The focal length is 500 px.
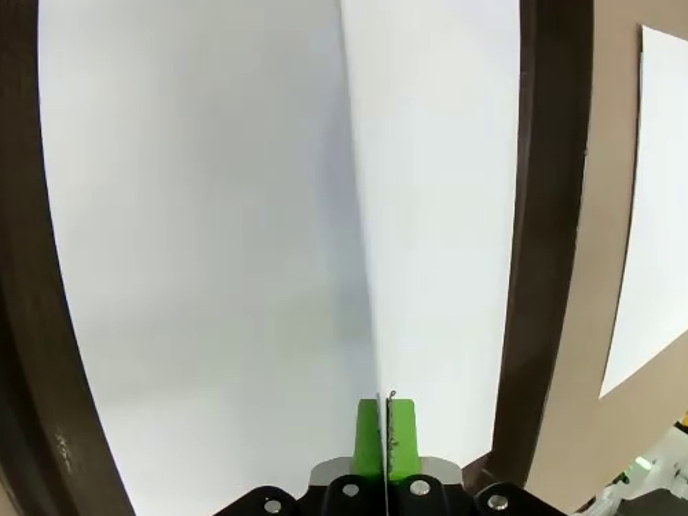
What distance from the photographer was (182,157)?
16.5 centimetres

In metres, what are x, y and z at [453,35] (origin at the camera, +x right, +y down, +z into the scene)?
(0.048, -0.101, 0.205)

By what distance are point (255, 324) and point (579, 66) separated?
7.99 inches

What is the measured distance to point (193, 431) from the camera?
19.6 cm

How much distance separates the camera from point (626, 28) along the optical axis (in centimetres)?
27.5

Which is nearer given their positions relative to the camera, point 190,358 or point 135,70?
point 135,70

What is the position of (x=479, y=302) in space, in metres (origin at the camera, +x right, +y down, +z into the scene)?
(0.073, 0.024, 0.261)

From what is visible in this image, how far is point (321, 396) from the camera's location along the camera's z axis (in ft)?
0.739

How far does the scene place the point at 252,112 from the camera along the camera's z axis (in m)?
0.172

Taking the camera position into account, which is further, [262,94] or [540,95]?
[540,95]

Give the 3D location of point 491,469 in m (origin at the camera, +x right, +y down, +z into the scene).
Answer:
(0.103, 0.149, 0.315)

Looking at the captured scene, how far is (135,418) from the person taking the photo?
0.181 meters

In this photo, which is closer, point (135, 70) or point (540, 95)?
point (135, 70)

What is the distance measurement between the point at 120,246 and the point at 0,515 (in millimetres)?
137

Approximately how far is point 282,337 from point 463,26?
161 millimetres

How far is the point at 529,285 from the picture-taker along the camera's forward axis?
0.270 m

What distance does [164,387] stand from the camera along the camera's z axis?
0.184m

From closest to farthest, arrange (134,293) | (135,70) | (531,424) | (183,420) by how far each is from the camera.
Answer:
(135,70)
(134,293)
(183,420)
(531,424)

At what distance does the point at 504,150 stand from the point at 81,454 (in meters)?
0.242

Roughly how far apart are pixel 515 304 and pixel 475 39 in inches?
5.94

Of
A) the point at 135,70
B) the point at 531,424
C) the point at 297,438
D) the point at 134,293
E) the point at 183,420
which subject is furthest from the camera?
the point at 531,424

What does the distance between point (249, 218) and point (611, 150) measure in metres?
0.251

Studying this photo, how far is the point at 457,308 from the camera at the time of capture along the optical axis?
254 mm
